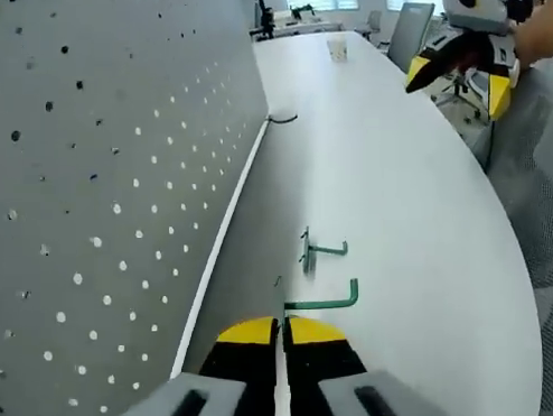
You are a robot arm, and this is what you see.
Input: What is the distance between the camera and the cup at x=337, y=47 (m)? A rough figure will do. Tell me briefly.
Output: Estimated at 0.63 m.
Input: Checking: how far is the white pegboard at x=83, y=179 from my camera right now (m)? A rough figure will do. Tell me briefly.
Output: 0.10 m, roughly.
Input: Camera distance of the white table at x=408, y=213 (m)? A rough figure will do. Tell me briefly.
Output: Roughly 0.23 m.
Input: Can you tell how much farther the camera is from point x=316, y=178 than from point x=123, y=223 (m)? A rough figure will do. Tell me briefly.
Output: Looks like 0.17 m.
Input: Looking at this photo, what's the depth of point x=387, y=167 (m)? A rough figure will do. Tell me briefly.
Output: 0.28 m.
Input: At what distance from the camera does point x=215, y=147 appear (m)? A rough figure will do. Tell me briefly.
Output: The depth is 0.25 m.
